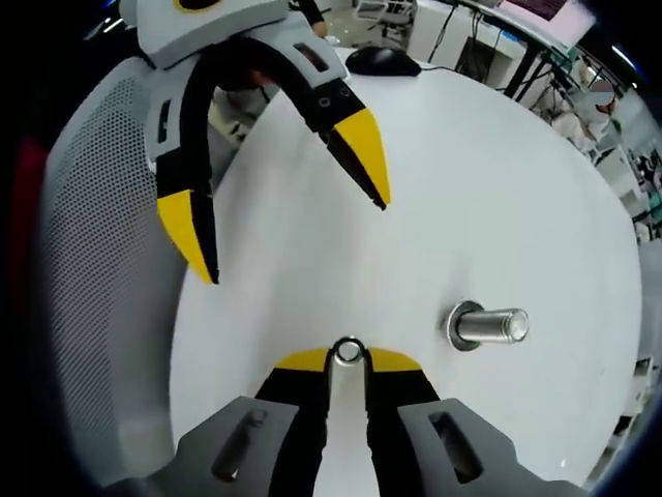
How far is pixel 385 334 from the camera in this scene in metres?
0.147

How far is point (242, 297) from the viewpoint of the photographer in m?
0.154

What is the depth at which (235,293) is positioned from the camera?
15.4 cm

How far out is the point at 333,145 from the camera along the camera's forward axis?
102 millimetres

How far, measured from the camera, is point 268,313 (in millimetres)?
151

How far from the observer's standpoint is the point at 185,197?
0.267ft

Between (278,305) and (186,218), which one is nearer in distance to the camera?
(186,218)

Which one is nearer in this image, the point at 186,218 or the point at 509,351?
the point at 186,218

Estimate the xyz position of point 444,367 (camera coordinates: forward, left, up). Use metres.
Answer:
(0.139, -0.081, -0.088)

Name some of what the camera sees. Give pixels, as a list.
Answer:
- small silver metal ring washer (349,353)

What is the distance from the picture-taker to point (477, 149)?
0.195 m

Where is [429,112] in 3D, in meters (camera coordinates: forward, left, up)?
(0.209, -0.110, 0.170)

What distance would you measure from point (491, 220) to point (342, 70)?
179 millimetres

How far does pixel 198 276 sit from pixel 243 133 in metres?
0.162

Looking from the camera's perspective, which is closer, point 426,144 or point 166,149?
point 166,149

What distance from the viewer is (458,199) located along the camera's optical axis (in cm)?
17.6

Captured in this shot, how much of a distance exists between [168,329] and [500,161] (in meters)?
0.398

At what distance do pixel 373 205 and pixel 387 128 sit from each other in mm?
96
